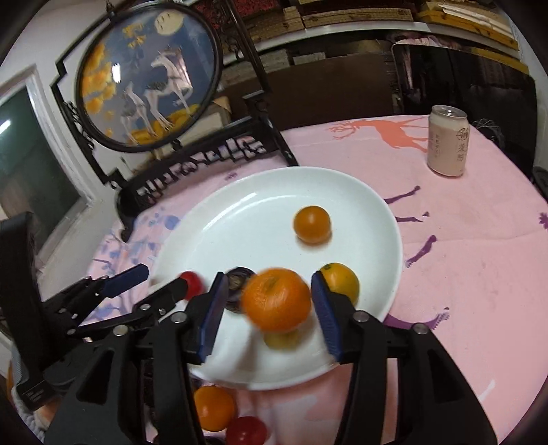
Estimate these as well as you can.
The camera sees the surface at x=144, y=256 at a depth of 30 cm.
Along the camera's viewing axis, the surface at x=129, y=219 is 40 cm out.
Looking at the surface at x=126, y=232 and the surface at x=275, y=59, the one further back is the surface at x=275, y=59.
From where the picture was taken, the surface at x=290, y=94 is about 90 cm away.
The distance from the camera to the surface at x=174, y=185 comes out to 46 cm.
As the crow flies, the surface at x=144, y=256 to the surface at x=275, y=59 is 104 cm.
By my estimate, the surface at x=255, y=392 is 12 cm from the camera.
The 3D distance between the surface at x=255, y=392 and the surface at x=290, y=94 comes to 109 cm.
